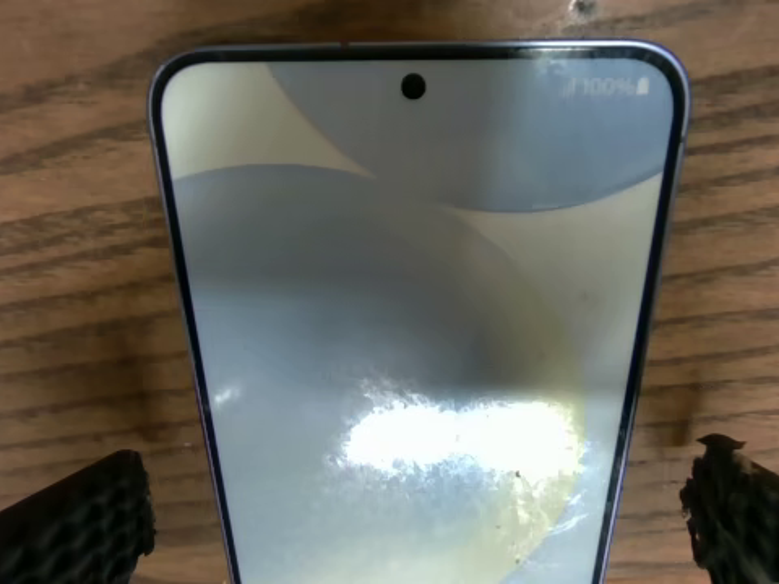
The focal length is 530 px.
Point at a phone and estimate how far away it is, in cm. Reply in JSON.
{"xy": [419, 187], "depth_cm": 7.7}
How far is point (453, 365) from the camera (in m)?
0.09
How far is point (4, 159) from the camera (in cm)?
8.4
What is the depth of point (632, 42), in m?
0.07
